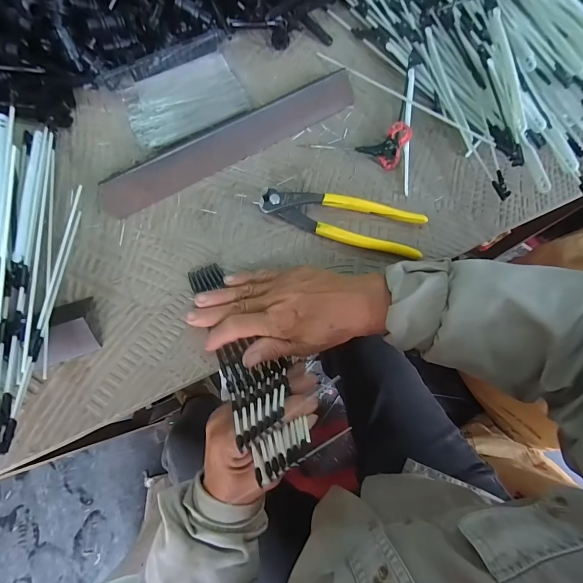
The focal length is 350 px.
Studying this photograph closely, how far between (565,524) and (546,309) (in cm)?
13.4

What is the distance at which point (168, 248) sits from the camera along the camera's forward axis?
33.8 centimetres

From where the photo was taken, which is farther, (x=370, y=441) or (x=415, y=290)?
(x=370, y=441)

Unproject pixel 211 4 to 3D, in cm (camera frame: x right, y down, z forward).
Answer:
(-8.9, -31.8, 38.4)

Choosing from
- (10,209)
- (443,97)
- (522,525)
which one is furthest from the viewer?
(443,97)

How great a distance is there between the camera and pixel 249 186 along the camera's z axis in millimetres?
359

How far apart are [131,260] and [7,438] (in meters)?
0.168

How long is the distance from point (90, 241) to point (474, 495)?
485 mm

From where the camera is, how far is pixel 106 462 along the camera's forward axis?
1.004 metres

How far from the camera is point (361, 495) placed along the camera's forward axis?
1.331ft

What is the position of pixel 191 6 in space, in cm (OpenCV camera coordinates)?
(-10.7, -30.3, 36.8)

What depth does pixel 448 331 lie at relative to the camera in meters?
0.260

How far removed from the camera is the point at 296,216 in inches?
13.74

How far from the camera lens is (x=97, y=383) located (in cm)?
30.0

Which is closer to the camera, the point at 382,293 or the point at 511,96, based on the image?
the point at 382,293

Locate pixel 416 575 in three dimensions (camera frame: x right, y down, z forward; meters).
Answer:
(0.076, 0.172, 0.210)

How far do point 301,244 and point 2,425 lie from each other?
0.269m

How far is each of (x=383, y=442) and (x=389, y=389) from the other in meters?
0.074

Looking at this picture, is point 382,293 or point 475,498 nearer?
point 382,293

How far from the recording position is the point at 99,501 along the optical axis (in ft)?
3.237

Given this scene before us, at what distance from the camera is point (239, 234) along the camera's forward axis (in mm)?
344

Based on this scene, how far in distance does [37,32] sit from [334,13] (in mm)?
335

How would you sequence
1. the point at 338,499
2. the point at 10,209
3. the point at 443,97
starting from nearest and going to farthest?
the point at 10,209
the point at 443,97
the point at 338,499
